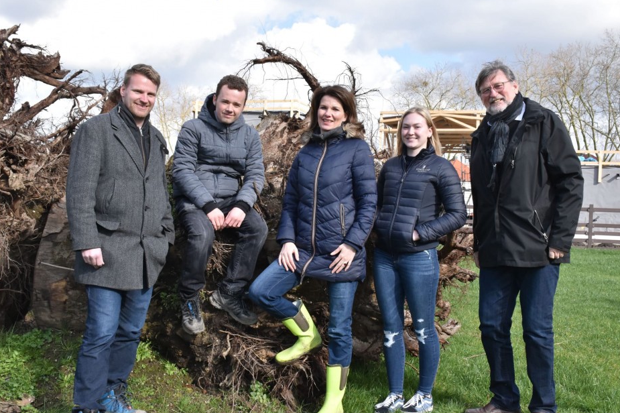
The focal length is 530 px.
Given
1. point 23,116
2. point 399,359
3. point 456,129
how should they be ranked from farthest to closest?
1. point 456,129
2. point 23,116
3. point 399,359

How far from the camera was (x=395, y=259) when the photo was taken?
12.7ft

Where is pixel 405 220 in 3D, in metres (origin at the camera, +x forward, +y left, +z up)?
(3.76, -0.67, -0.10)

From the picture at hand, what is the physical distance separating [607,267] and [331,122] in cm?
1107

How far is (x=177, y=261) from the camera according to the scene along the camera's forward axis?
15.2 ft

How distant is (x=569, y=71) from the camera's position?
1232 inches

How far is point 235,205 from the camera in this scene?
13.1 feet

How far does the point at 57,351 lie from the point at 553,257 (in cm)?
418

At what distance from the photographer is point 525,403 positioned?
4.33m

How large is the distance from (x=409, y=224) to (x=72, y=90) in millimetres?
4897

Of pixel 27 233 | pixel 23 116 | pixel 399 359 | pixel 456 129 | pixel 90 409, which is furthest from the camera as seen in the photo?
pixel 456 129

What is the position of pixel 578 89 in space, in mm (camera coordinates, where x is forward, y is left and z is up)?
(30953, -15709, 6836)

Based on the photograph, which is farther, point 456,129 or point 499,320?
point 456,129

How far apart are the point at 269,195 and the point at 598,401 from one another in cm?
327

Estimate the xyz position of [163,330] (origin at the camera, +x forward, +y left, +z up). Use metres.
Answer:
(4.73, 1.30, -1.10)

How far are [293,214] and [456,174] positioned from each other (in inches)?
48.5

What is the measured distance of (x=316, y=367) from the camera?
4.54 meters

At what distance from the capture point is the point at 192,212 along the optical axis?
3.93m

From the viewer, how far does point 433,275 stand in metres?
3.82

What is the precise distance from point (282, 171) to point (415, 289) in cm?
184

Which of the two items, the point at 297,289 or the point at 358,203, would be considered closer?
the point at 358,203

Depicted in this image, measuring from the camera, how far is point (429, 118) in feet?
12.9
